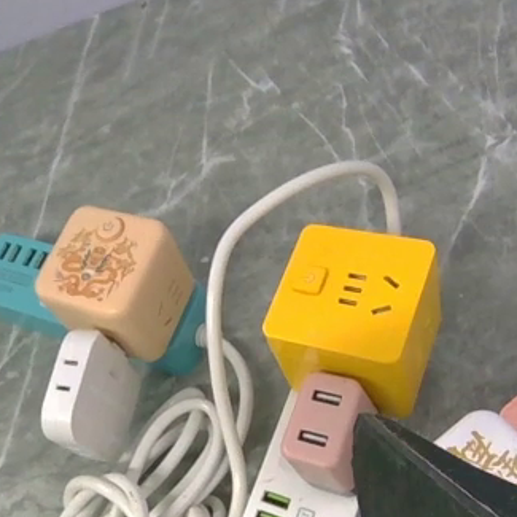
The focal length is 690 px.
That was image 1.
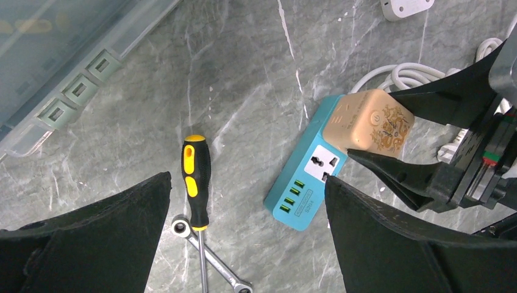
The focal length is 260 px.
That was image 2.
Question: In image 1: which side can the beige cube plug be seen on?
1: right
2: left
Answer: 2: left

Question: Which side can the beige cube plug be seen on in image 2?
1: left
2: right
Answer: 2: right

